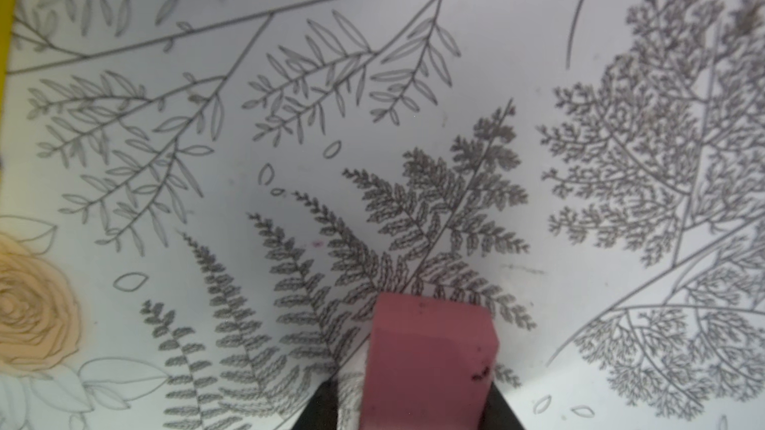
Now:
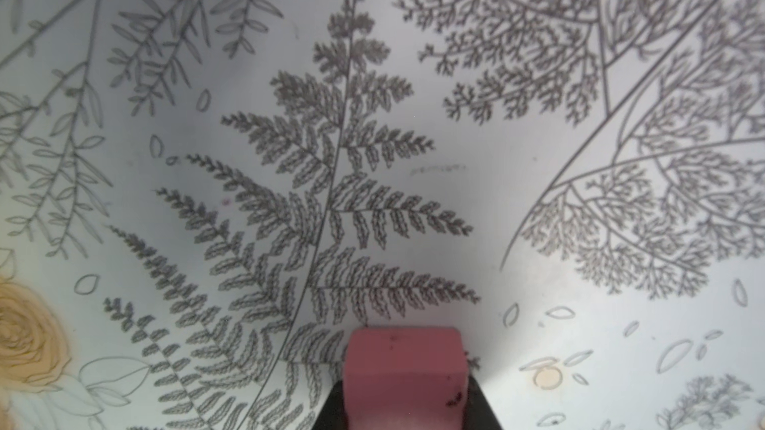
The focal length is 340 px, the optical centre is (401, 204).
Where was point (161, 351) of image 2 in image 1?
[188, 365]
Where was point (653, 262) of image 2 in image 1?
[668, 387]
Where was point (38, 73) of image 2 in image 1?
[167, 70]
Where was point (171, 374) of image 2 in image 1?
[190, 389]
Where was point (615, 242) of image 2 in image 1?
[645, 365]
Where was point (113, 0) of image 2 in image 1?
[278, 34]
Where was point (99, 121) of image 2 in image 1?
[215, 134]
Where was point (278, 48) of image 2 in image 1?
[422, 128]
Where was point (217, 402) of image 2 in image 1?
[229, 425]
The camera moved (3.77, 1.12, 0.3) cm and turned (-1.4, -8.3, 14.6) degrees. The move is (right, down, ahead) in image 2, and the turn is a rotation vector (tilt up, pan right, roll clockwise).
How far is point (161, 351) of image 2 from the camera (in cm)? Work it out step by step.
Same point in image 1: (188, 365)
Lens distortion: small, but non-square pixels can throw off triangulation
Depth by eye ~ 10.1 cm
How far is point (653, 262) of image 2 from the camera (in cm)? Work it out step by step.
Same point in image 1: (668, 387)
Lens distortion: small, but non-square pixels can throw off triangulation
Depth by eye ~ 8.2 cm
